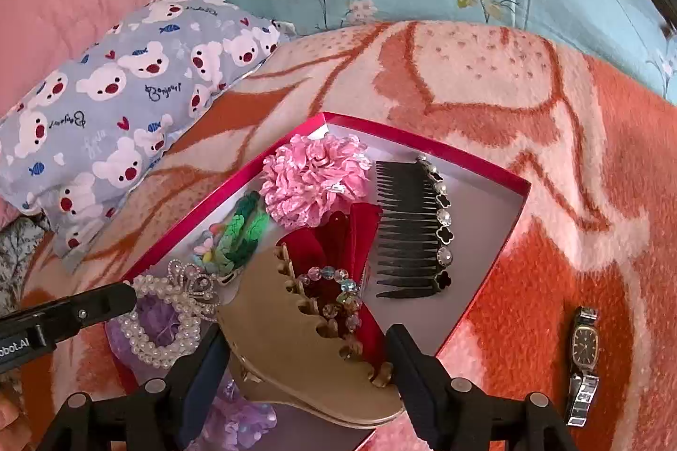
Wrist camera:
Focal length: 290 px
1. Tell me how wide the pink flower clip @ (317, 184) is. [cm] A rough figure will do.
8 centimeters
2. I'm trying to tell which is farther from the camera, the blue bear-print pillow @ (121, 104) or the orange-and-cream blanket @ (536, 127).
the blue bear-print pillow
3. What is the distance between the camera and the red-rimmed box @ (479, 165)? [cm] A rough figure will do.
18 centimeters
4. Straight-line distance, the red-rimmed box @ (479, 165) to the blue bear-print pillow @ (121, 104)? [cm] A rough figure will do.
41 centimeters
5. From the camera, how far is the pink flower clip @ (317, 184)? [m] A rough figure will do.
0.20 meters
